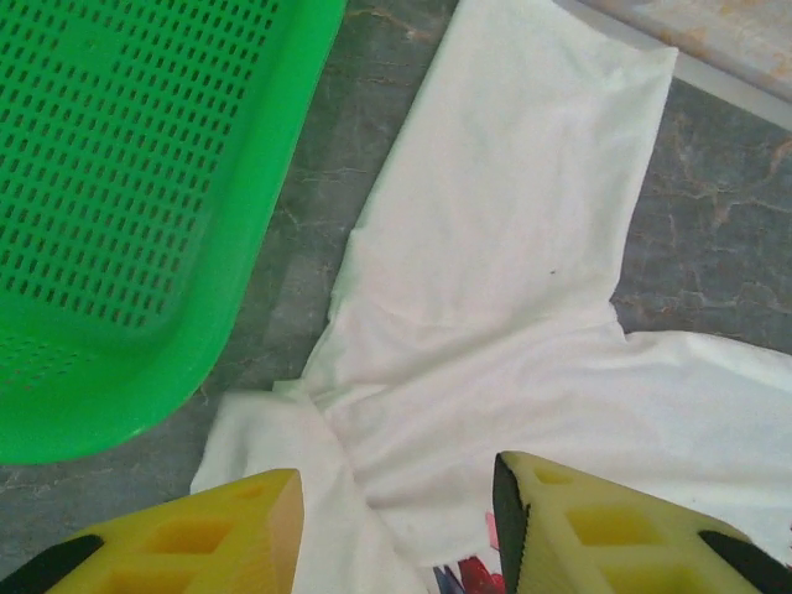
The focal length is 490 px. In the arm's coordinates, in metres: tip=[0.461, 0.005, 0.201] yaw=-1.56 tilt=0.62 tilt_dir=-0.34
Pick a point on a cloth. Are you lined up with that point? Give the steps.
Cloth: at (474, 343)
Spot straight below the gripper: (323, 400)
Error right in the image ~ 0.090 m
Error up in the image ~ 0.032 m
Image right, in the arm's axes = (cos(yaw), sin(yaw)) = (cos(-1.56), sin(-1.56)) = (0.011, -1.000)
Image up, in the arm's axes = (-sin(yaw), cos(yaw)) = (1.000, 0.011)
Move = error right * image right + error up * image up = 0.090 * (0.011, -1.000) + 0.032 * (1.000, 0.011) = (0.033, -0.090) m
Target = tip + move = (0.461, 0.005) + (0.033, -0.090) = (0.494, -0.085) m
Distance to move = sqrt(0.033**2 + (-0.090)**2) = 0.096 m
Lined up (within 0.02 m)? 0.096 >= 0.02, so no
